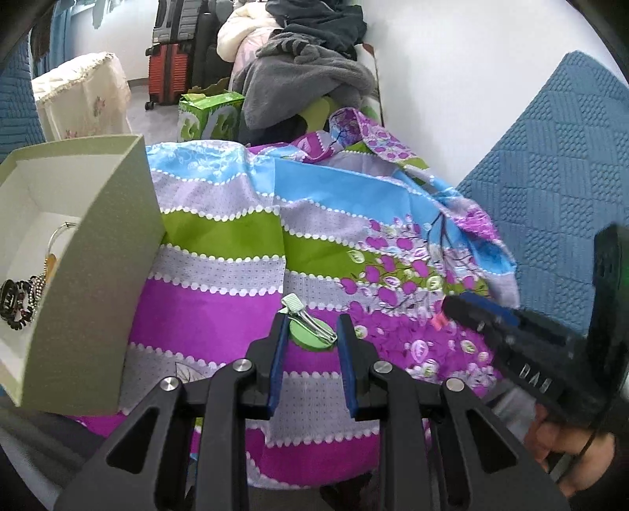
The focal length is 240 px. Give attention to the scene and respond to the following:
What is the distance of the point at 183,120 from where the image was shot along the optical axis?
0.533 m

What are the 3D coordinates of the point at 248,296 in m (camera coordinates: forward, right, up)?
(0.194, -0.052, -0.030)

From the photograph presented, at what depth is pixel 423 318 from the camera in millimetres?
249

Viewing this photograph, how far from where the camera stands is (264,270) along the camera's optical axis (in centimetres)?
20.5

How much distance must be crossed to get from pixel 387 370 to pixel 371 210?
27.6 cm

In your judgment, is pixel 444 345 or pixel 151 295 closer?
pixel 151 295

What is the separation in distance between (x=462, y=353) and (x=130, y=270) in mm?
353

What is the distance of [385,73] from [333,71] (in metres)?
0.378

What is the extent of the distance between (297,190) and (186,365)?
0.229 metres

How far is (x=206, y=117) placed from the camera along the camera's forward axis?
52.1 centimetres

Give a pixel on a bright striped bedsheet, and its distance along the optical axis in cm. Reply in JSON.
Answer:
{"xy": [220, 299], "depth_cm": 19.0}

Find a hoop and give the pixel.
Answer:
(59,236)

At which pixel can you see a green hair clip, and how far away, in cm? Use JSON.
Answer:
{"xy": [311, 330], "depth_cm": 12.6}

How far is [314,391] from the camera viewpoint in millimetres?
172

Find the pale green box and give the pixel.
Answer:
(98, 275)

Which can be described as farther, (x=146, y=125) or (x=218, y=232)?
(x=146, y=125)

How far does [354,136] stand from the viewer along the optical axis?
0.519m

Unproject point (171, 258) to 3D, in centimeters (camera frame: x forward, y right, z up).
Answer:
(19.2, -12.6, 0.1)

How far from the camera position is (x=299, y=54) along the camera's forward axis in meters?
0.440

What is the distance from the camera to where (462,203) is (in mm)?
353

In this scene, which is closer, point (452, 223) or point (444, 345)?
point (444, 345)
